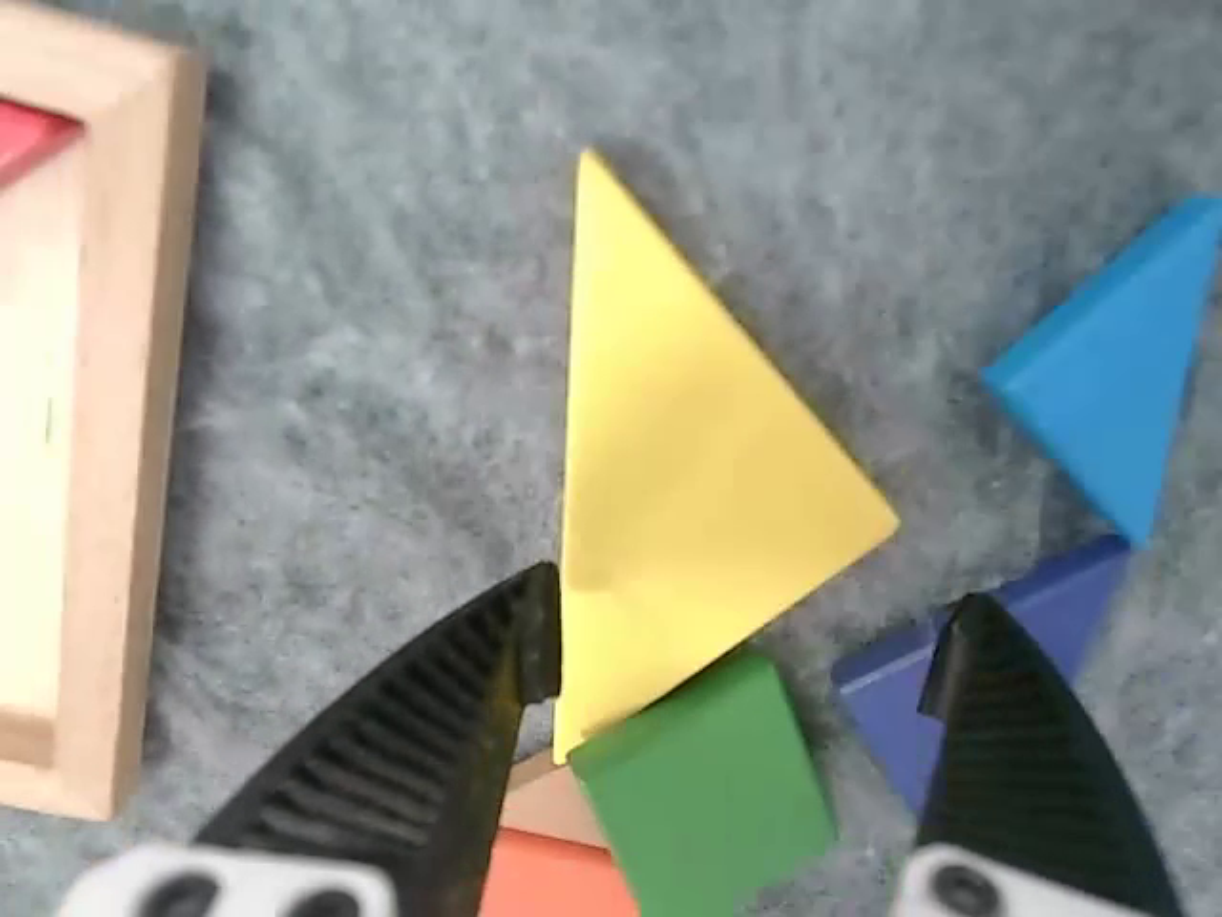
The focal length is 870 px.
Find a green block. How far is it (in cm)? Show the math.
Location: (707, 793)
Edge pixels: (609, 845), (809, 749)
Size in the image = √((809 − 609)² + (845 − 749)²) = 222 px
True size ≈ 3.5 cm
Distance from the camera = focal length × true size ÷ size in the image = 870 × 3.5 ÷ 222 = 13.7 cm
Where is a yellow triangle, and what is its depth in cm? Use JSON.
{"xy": [688, 478], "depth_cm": 12.4}
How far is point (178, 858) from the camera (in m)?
0.07
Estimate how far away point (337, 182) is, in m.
0.11
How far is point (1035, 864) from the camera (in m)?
0.08
